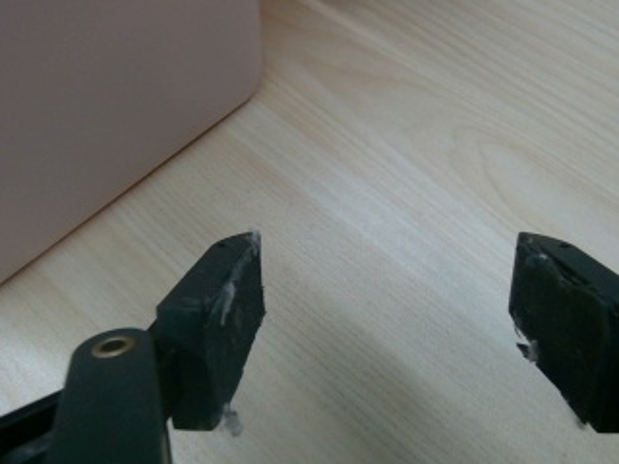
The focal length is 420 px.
Looking at this photo, what's the depth of the spot at pixel column 517, row 72? Tell me briefly.
Around 192 millimetres.

Estimate, in the real 3D scene, the distance from the spot at pixel column 594, row 116 to the spot at pixel column 320, row 430. Tell me briefly.
Around 180 millimetres, point to point.

Let me check the distance from the spot at pixel column 58, row 275 to the spot at pixel column 467, row 289. Tell me briefly.
Roughly 139 millimetres in a straight line.

Is the separation between the spot at pixel column 467, row 289 and the camera under 200 millimetres? Answer yes or no.
Yes

